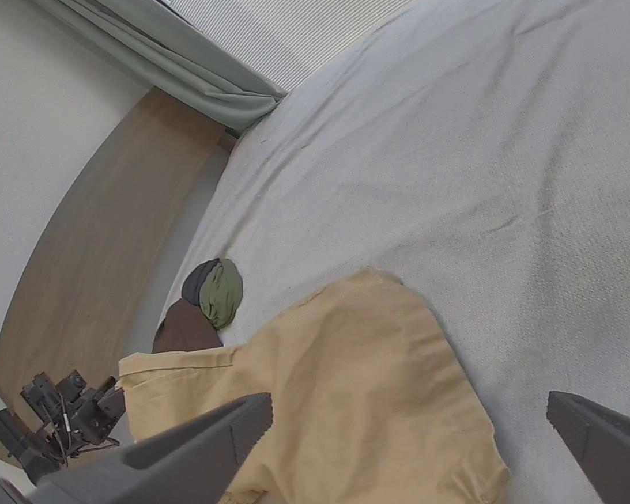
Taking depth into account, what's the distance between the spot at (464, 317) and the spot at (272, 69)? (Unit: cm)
140.6 centimetres
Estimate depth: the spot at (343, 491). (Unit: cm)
15.5 centimetres
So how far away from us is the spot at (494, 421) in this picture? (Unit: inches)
5.9 inches
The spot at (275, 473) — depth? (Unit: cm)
19.5 centimetres
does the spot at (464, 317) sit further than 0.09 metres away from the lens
yes
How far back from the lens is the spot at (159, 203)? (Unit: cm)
113.4 centimetres
